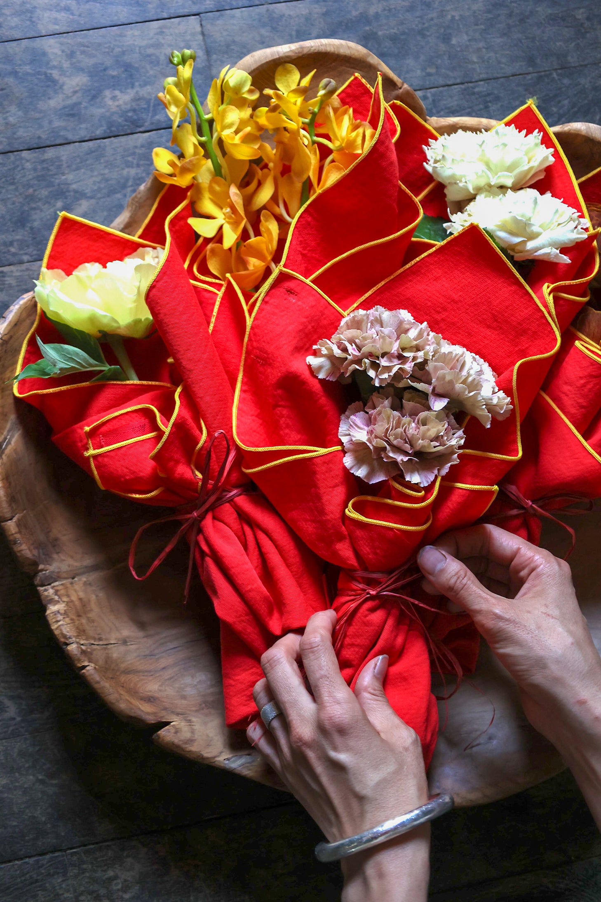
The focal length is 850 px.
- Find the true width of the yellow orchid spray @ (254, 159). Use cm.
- 9.4 centimetres
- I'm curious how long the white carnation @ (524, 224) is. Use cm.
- 7.1 centimetres
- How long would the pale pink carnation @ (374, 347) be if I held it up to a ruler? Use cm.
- 6.7 centimetres
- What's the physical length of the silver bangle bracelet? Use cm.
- 7.6 centimetres
